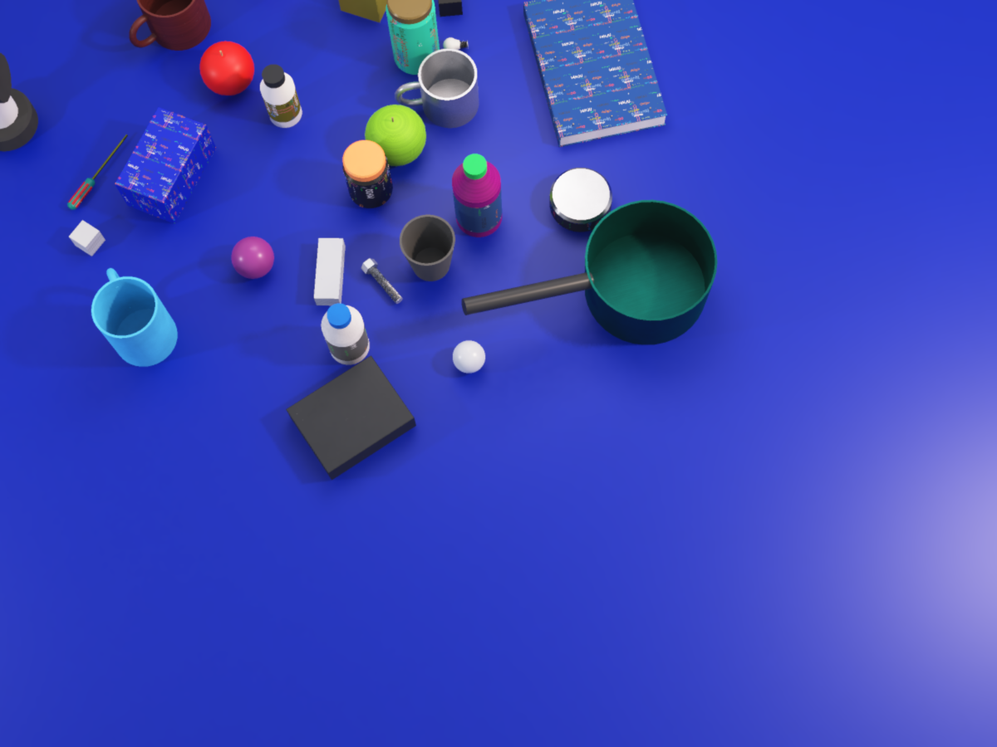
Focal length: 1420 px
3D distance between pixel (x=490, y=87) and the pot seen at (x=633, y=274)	0.35 m
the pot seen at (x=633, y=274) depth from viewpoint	1.92 m
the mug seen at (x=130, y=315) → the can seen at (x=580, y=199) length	0.63 m
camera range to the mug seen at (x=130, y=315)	1.92 m
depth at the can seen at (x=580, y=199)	1.93 m
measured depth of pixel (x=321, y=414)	1.83 m
